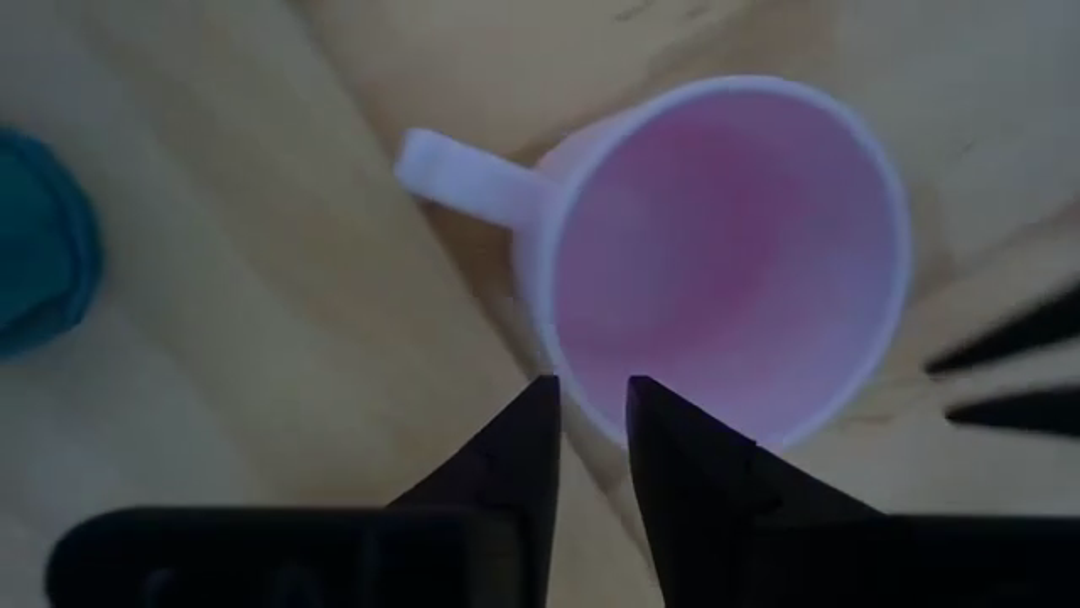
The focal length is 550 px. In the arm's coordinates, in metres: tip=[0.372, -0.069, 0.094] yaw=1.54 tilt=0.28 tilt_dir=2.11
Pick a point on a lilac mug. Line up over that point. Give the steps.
Lilac mug: pixel (728, 254)
Where the gripper would land: (508, 306)
Error right in the image: about 0.069 m
Error up in the image: about 0.022 m
Image right, in the arm's axes = (cos(yaw), sin(yaw)) = (cos(1.54), sin(1.54)) = (0.031, 1.000)
Image up, in the arm's axes = (-sin(yaw), cos(yaw)) = (-1.000, 0.031)
Move = error right * image right + error up * image up = 0.069 * (0.031, 1.000) + 0.022 * (-1.000, 0.031) = (-0.020, 0.070) m
Goal = tip + move = (0.372, -0.069) + (-0.020, 0.070) = (0.352, 0.001) m
Length of the move = sqrt((-0.020)^2 + 0.070^2) = 0.073 m
Lined up before the move (within 0.02 m)? 0.073 >= 0.02, so no
